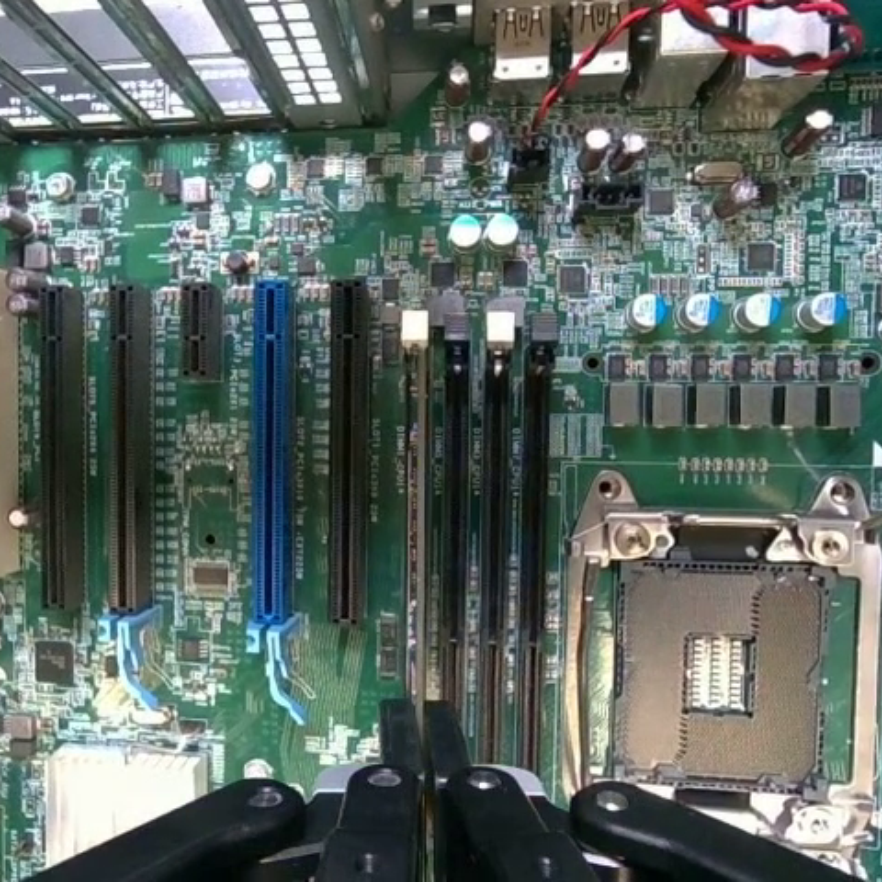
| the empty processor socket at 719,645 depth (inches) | 7.3 |
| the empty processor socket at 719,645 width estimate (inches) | 1.9 |
